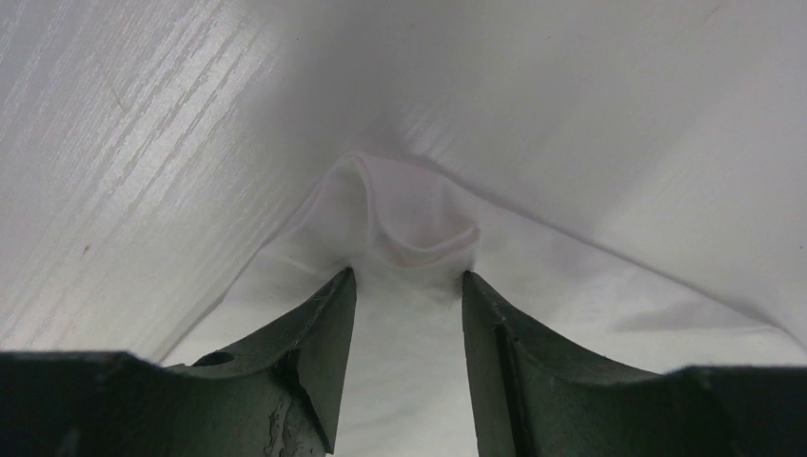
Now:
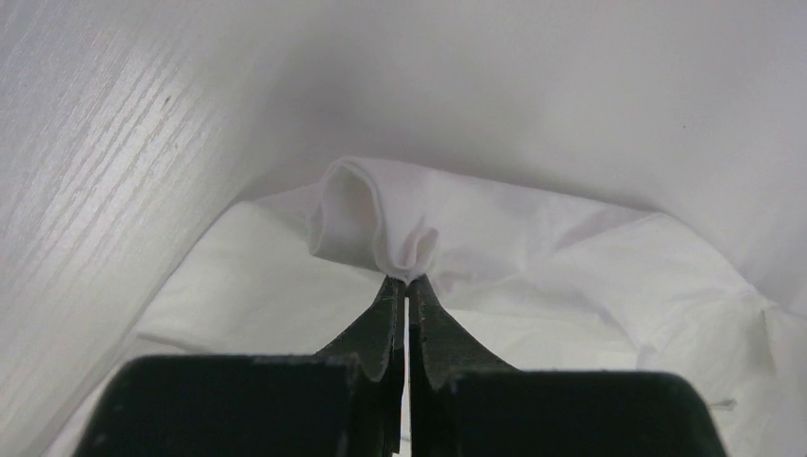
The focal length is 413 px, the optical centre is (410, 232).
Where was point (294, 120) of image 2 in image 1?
[255, 265]
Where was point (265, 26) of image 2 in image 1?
[213, 158]
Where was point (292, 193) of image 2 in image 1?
hidden
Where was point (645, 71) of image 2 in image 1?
[761, 186]
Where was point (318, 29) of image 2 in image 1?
[288, 158]
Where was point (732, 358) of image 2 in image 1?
out of view
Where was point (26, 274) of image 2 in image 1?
out of view
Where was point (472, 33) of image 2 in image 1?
[512, 152]
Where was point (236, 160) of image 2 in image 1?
[180, 310]
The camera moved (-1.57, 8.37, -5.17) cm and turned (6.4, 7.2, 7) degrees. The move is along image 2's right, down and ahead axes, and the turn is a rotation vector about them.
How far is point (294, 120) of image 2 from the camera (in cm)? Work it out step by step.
In image 1: (255, 265)
Lens distortion: small
Without the rotation = (255, 265) rotated by (-6.4, -7.2, -7) degrees = (198, 339)
Disparity in y = 339 − 120 = 219 px
Pixels from centre = 339 − 232 = 107 px
Depth = (focal length × move down − pixels from centre × move ahead) ÷ disparity = (413 × 8.37 − 107 × (-5.17)) ÷ 219 = (3456.81 − (-553.19)) ÷ 219 = 4010 ÷ 219 = 18.3 cm
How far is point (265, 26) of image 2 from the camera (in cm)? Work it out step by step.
In image 1: (213, 158)
Lens distortion: small
Without the rotation = (213, 158) rotated by (-6.4, -7.2, -7) degrees = (142, 230)
Disparity in y = 230 − 26 = 204 px
Pixels from centre = 230 − 232 = -2 px
Depth = (focal length × move down − pixels from centre × move ahead) ÷ disparity = (413 × 8.37 − (-2) × (-5.17)) ÷ 204 = (3456.81 − 10.34) ÷ 204 = 3446.47 ÷ 204 = 16.9 cm
